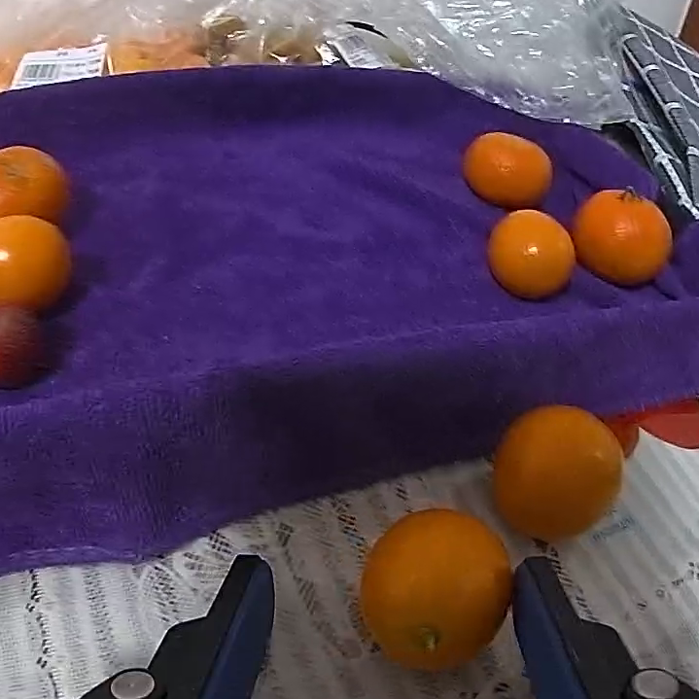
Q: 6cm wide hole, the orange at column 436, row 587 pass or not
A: yes
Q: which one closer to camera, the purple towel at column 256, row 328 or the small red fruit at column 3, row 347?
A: the small red fruit
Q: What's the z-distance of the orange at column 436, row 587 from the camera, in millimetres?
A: 107mm
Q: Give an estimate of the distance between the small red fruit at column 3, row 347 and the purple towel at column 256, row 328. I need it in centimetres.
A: 7.5cm
